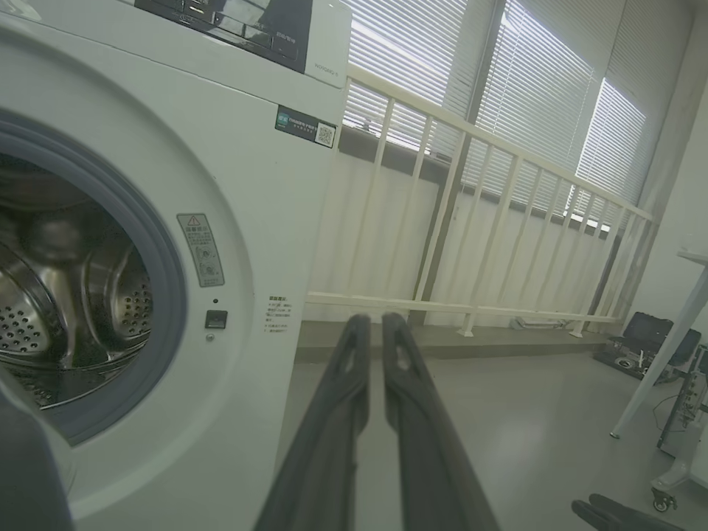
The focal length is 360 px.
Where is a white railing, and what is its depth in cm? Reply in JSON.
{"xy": [630, 218], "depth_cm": 239.7}
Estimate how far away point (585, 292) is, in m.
2.369
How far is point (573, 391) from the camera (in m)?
1.685
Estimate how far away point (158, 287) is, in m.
0.371
